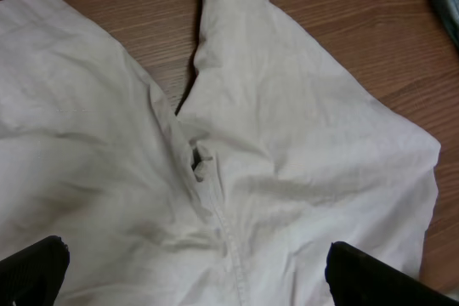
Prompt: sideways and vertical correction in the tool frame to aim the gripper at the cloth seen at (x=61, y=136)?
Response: 0.141 m left and 0.037 m down.

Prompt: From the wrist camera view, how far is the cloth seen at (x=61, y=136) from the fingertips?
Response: Approximately 0.243 m.

